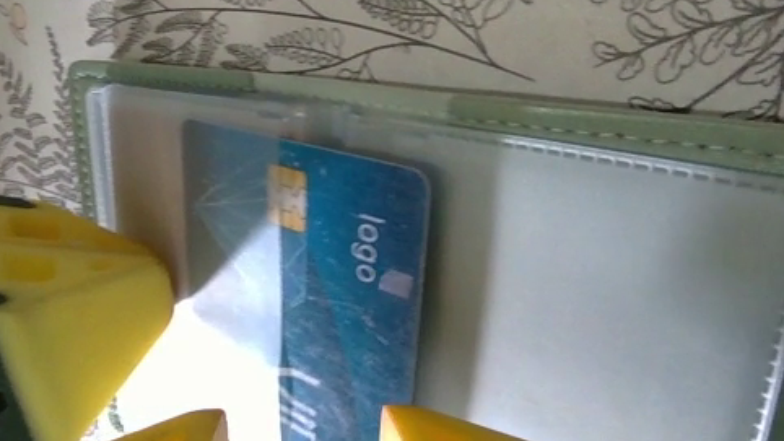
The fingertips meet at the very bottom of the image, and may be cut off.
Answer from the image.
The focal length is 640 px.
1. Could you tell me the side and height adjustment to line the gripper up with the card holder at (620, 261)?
right: 4.2 centimetres / up: 2.8 centimetres
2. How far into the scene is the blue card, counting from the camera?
10.8 centimetres
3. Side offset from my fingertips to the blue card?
right: 0.7 centimetres
